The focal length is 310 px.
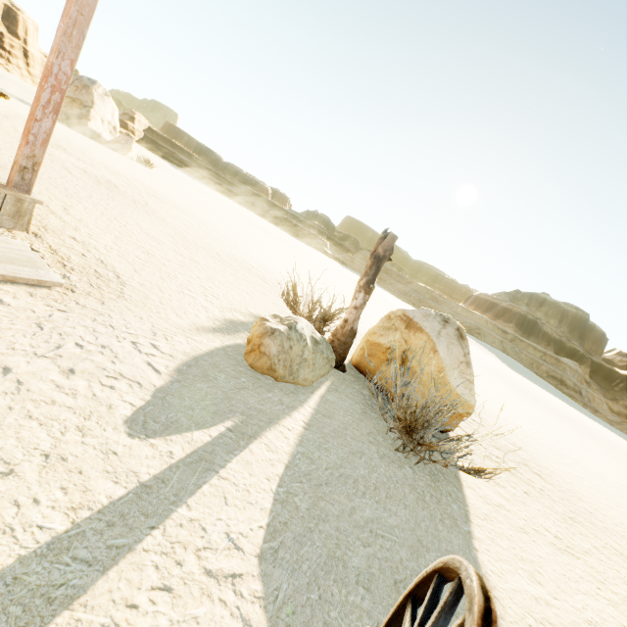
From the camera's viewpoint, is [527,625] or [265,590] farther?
[527,625]

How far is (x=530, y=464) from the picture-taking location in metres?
6.26

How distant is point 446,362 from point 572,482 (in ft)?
16.6

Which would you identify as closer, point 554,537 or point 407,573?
point 407,573

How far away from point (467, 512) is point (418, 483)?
0.59 metres

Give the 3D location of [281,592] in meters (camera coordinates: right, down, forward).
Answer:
(-0.16, 1.41, 1.59)

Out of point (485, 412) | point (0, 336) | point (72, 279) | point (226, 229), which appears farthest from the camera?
point (226, 229)

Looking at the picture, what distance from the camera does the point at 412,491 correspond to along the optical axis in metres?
3.09

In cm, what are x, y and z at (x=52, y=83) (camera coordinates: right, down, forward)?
(-271, -238, 325)

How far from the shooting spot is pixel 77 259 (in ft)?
12.5

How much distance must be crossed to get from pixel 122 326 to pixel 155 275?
1.90 m

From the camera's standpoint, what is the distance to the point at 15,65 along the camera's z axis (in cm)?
6956

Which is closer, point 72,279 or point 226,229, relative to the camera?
point 72,279

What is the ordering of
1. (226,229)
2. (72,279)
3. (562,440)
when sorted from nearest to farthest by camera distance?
(72,279) < (562,440) < (226,229)

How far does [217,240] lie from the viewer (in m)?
11.2

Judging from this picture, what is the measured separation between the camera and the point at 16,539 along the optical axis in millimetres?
1240

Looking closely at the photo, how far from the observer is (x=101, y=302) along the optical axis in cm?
319

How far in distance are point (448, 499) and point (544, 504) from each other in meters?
2.60

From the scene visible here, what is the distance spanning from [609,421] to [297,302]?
300 feet

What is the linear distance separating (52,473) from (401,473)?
2.94m

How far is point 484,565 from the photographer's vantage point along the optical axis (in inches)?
104

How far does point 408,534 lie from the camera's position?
248cm

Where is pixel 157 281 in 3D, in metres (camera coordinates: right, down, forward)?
(-2.25, -0.46, 4.52)
